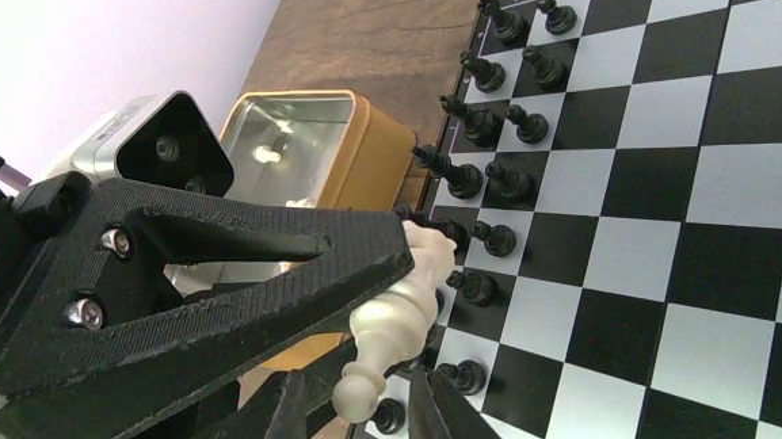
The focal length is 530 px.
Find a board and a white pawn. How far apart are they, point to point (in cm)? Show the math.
Board: at (628, 343), depth ≈ 19.8 cm
White pawn: at (391, 325), depth ≈ 10.3 cm
Gap across the image ≈ 10.2 cm
Depth gap = 19.8 − 10.3 = 9.5 cm
Total distance = √(gap across the image² + depth gap²) = √(10.2² + 9.5²) = 13.9 cm
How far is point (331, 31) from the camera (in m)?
0.503
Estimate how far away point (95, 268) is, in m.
0.110
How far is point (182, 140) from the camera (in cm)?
18.2
